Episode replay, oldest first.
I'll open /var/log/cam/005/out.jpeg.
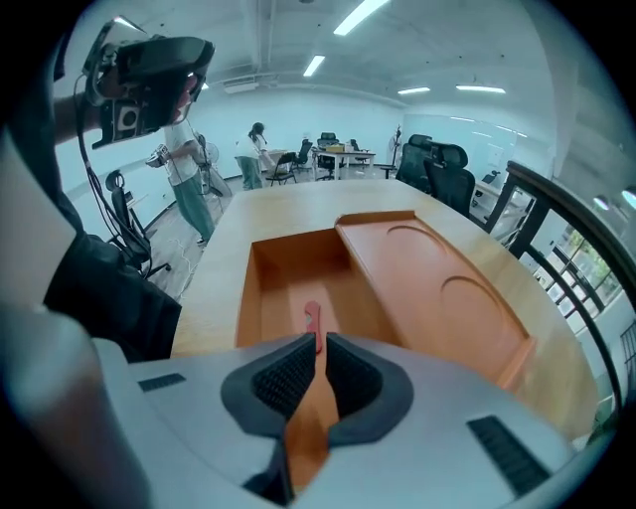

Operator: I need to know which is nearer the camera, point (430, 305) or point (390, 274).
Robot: point (430, 305)
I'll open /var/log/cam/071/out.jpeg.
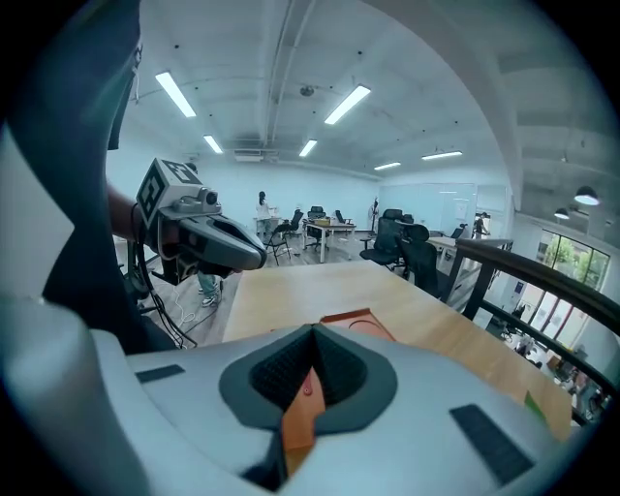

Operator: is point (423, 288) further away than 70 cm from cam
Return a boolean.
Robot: true
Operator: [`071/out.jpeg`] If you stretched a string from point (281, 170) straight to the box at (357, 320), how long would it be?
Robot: about 573.0 cm
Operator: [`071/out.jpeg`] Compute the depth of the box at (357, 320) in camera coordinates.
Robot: about 34.2 cm
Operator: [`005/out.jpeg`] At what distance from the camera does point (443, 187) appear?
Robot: about 91.9 cm
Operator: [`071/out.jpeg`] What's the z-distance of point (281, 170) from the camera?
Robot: about 495.9 cm
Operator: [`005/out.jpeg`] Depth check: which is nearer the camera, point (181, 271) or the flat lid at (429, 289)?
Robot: the flat lid at (429, 289)
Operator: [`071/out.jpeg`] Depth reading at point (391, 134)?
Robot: about 349.9 cm
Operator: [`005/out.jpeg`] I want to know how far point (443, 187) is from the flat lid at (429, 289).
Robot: about 132.4 cm
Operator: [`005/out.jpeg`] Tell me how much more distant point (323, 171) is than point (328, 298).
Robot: about 347.5 cm
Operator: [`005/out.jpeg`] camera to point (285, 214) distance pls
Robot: about 39.8 cm
